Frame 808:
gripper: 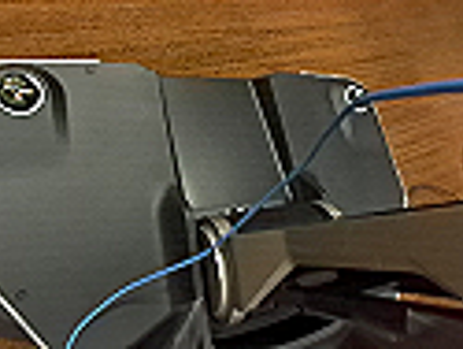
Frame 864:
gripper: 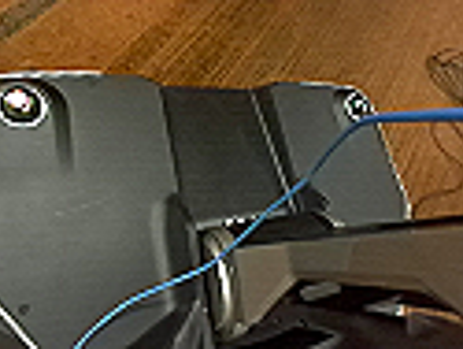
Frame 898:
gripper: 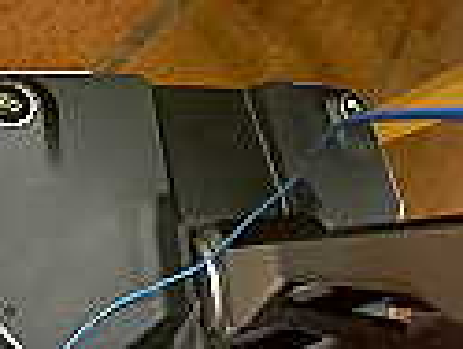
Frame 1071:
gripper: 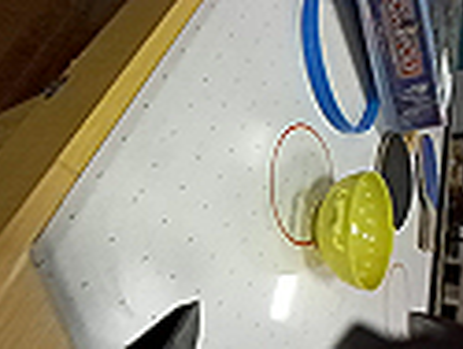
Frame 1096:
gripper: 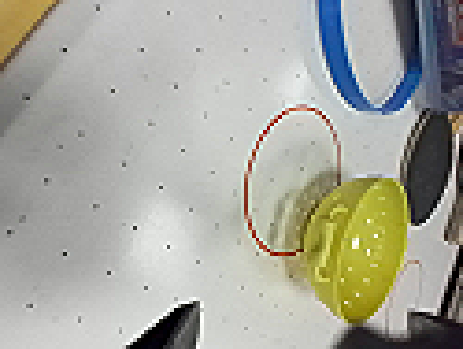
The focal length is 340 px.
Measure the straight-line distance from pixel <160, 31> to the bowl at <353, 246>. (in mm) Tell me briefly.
I'd say 247 mm.
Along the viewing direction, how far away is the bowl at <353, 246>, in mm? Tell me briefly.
The bowl at <353, 246> sits about 310 mm away.
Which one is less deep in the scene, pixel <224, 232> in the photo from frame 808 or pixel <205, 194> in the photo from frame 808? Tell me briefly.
Pixel <224, 232> in the photo from frame 808 is closer to the camera.
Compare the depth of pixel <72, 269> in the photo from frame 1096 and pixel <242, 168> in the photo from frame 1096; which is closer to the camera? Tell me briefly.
Looks like pixel <72, 269> in the photo from frame 1096.
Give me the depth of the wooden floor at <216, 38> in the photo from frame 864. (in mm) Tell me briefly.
Its depth is about 886 mm.
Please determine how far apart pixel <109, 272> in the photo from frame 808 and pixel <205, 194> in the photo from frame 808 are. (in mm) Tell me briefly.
Looks like 161 mm.
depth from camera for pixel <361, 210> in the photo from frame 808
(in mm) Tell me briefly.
566 mm, roughly.
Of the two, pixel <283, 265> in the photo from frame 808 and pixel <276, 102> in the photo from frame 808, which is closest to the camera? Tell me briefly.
Pretty sure it's pixel <283, 265> in the photo from frame 808.
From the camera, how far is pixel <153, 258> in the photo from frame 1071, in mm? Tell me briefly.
The camera is 209 mm from pixel <153, 258> in the photo from frame 1071.
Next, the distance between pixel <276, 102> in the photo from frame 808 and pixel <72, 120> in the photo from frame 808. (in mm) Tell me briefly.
~314 mm
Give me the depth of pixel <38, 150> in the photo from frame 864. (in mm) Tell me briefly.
413 mm from the camera.
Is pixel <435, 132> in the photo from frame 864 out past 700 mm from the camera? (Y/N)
Y
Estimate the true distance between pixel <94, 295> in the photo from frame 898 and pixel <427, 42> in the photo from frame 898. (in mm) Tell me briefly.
approx 1492 mm
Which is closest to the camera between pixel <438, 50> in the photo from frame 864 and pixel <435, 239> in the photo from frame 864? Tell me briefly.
That would be pixel <435, 239> in the photo from frame 864.
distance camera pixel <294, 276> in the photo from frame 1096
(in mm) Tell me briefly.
About 290 mm from the camera.
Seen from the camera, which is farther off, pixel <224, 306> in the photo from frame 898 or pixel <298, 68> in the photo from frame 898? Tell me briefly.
The more distant is pixel <298, 68> in the photo from frame 898.
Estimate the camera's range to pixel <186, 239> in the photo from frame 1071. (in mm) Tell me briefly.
228 mm, roughly.
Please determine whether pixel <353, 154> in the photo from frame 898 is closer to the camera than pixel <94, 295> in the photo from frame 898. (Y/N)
N
